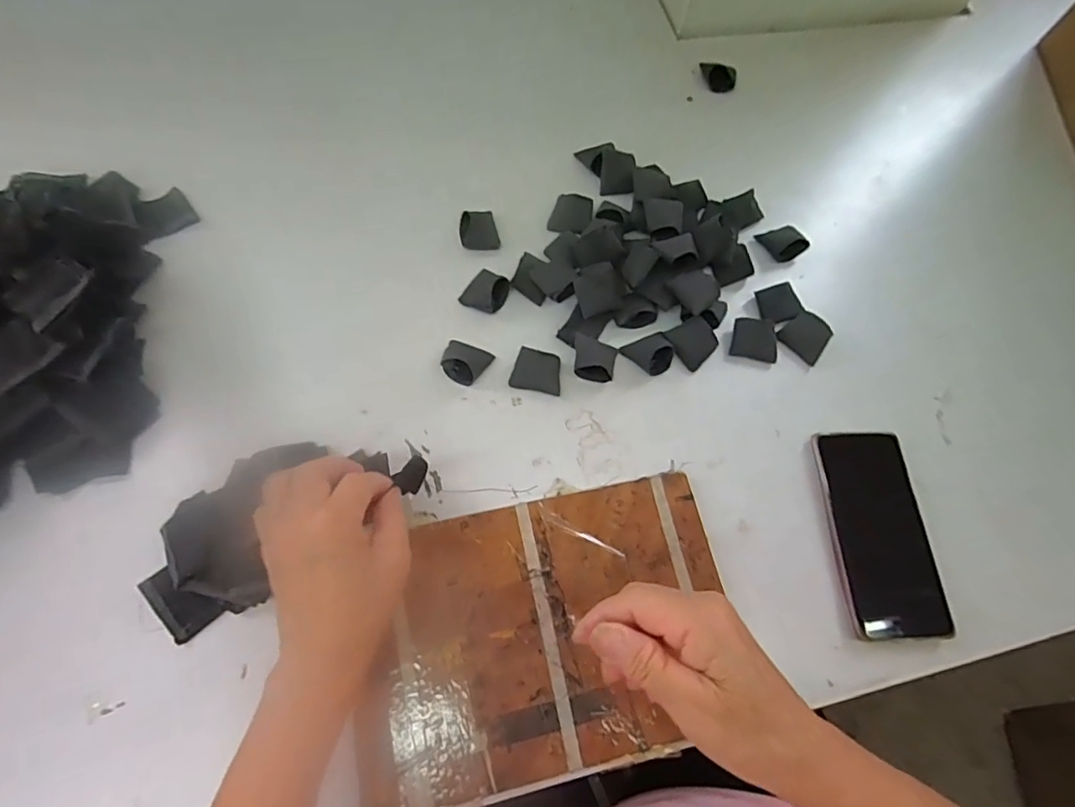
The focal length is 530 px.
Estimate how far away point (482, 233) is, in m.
0.50
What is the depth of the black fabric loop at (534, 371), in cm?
45.2
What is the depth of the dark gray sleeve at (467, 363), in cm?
45.4
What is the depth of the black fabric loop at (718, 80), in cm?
60.6
